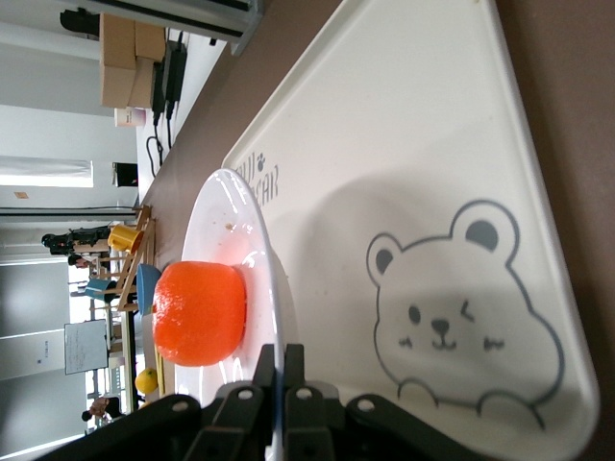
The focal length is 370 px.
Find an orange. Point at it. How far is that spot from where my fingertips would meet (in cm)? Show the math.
Where the fingertips would meet: pixel (285, 367), depth ≈ 16.4 cm
Orange: pixel (199, 297), depth ≈ 22.5 cm
Forward = object depth - fingertip depth = 22.5 - 16.4 = 6.1 cm
Right of the fingertips ≈ -5.6 cm
Down from the fingertips ≈ -2.0 cm
Distance = √(forward² + right² + down²) = √(6.1² + (-5.6)² + (-2.0)²) = 8.5 cm
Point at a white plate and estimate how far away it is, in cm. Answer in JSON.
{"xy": [227, 232], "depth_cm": 26.1}
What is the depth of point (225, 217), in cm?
25.6
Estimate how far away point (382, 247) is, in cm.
23.5
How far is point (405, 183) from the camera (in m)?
0.218
